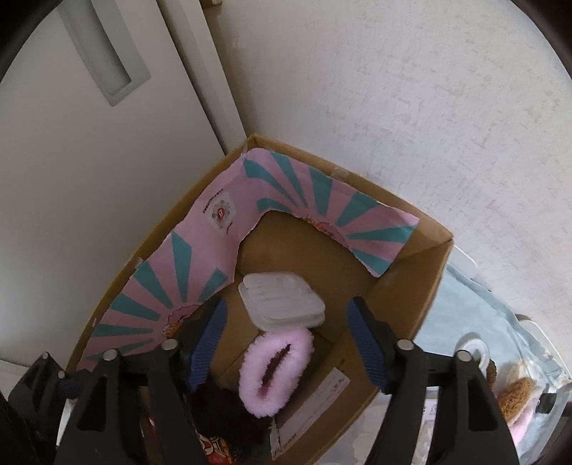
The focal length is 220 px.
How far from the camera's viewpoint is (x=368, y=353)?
3.02 inches

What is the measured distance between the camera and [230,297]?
0.624 feet

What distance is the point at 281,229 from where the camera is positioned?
0.211 metres

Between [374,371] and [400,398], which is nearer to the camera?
[400,398]

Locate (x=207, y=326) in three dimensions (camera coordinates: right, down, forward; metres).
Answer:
(-0.032, 0.036, 0.083)

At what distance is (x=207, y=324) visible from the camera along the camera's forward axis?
0.276 feet

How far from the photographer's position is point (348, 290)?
178 millimetres

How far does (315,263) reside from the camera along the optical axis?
0.192 metres

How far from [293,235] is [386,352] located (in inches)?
5.86

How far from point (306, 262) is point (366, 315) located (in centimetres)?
10.5

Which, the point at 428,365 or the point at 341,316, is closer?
the point at 428,365

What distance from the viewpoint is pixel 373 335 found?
0.257 ft

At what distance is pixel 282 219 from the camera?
216mm

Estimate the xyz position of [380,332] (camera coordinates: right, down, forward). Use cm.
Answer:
(4.0, 3.8, 8.0)

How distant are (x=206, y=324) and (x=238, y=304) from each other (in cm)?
10.5

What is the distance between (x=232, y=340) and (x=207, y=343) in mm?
105

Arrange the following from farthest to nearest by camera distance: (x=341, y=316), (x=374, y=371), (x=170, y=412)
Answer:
(x=341, y=316) > (x=374, y=371) > (x=170, y=412)

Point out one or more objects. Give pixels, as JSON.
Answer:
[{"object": "tape roll", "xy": [474, 352]}, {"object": "scrunchie", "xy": [273, 368]}, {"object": "recessed handle", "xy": [103, 60]}, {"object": "clear plastic earphone case", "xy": [280, 299]}, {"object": "light blue patterned cloth", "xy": [461, 315]}]
